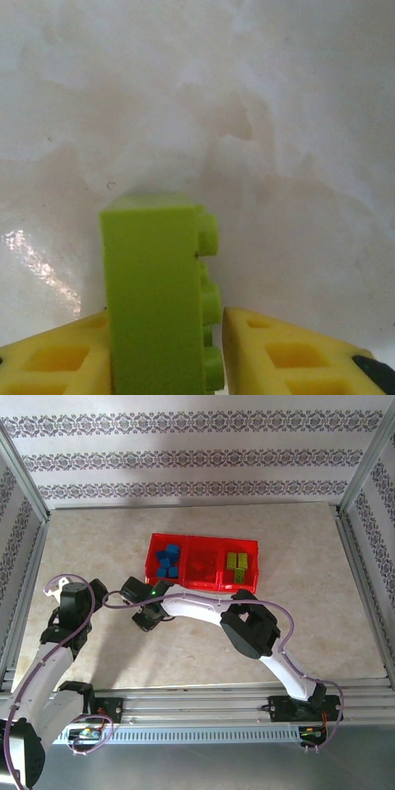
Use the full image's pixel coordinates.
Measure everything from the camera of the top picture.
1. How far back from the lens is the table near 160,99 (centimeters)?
9.1 centimeters
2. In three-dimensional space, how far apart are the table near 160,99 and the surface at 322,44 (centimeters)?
4.7 centimeters
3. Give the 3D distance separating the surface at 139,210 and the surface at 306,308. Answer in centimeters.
6.6 centimeters
